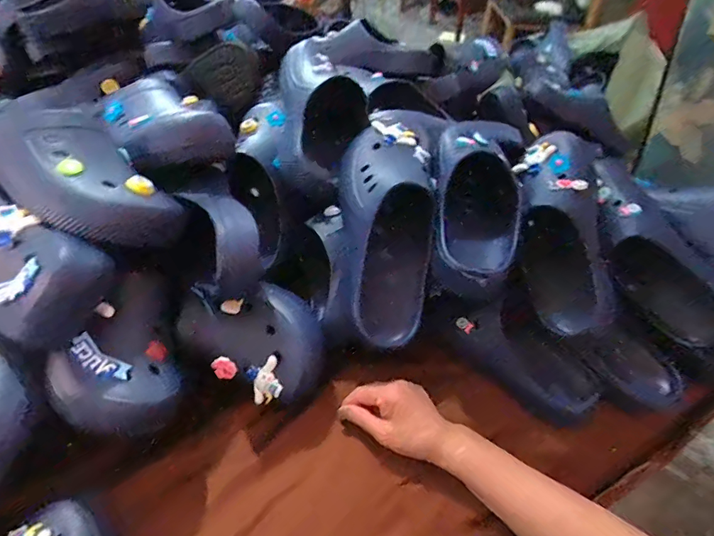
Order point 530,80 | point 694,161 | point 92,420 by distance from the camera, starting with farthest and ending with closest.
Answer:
point 530,80 > point 694,161 > point 92,420

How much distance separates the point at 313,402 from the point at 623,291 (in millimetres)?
389

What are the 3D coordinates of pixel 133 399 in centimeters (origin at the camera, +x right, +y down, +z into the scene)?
(-19.9, 11.7, 38.7)

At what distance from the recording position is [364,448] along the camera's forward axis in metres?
0.475

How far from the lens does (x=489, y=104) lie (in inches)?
38.63

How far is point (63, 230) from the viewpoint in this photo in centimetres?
38.4

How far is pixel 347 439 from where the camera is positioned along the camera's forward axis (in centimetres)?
48.0

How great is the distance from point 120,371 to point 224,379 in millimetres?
116

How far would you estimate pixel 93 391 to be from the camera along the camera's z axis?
1.223 feet

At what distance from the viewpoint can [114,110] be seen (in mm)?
528

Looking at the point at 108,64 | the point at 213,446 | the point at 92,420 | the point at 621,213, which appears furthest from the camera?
the point at 108,64

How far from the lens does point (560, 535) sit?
1.289 ft

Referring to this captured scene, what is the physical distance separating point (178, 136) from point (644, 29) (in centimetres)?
108.7

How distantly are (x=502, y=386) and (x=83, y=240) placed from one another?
471 mm

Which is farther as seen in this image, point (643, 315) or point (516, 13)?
point (516, 13)

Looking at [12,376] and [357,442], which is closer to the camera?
[12,376]

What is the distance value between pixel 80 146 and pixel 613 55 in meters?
1.378

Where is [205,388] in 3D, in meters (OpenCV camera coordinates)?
(-0.168, 0.134, 0.482)

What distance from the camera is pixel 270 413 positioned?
48.7 centimetres

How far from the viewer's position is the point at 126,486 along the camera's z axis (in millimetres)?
425

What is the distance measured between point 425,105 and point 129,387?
26.47 inches

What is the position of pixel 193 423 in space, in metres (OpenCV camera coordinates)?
(-0.176, 0.169, 0.469)

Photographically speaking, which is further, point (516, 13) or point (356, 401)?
point (516, 13)
